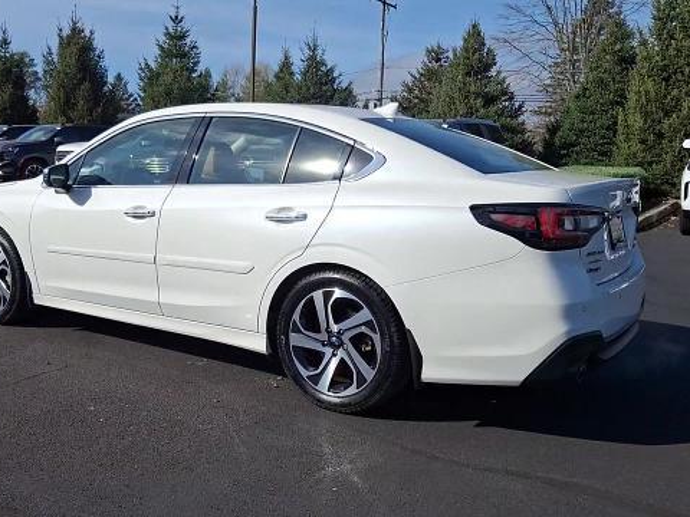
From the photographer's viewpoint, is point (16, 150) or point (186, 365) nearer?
point (186, 365)

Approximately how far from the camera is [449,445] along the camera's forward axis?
12.3 feet

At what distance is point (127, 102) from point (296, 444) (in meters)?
45.5

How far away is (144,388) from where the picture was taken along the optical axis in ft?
14.4

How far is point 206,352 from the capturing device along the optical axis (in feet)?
16.8

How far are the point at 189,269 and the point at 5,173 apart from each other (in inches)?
668

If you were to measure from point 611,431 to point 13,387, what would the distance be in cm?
315

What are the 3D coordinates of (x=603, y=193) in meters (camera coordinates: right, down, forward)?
(1.25, -0.32, 3.97)

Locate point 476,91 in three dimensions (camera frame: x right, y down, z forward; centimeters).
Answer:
(387, -494, 2389)

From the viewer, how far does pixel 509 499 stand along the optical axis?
3245 mm

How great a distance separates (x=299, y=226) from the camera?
405 centimetres

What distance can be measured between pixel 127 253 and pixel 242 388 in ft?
3.52

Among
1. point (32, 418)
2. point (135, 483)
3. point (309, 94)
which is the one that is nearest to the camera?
point (135, 483)

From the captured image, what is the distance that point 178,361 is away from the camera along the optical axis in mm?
4919

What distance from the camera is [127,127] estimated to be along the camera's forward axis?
4974 millimetres

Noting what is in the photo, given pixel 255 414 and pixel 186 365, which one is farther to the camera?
pixel 186 365

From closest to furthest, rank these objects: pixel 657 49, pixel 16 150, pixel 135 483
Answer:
pixel 135 483
pixel 657 49
pixel 16 150

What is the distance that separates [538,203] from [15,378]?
9.92 ft

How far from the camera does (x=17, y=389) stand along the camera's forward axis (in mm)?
4301

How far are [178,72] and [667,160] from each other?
24897 millimetres

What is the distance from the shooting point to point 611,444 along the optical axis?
3813 millimetres

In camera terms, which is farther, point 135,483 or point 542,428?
point 542,428

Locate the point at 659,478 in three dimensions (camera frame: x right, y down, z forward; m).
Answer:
(1.32, 0.93, 3.46)
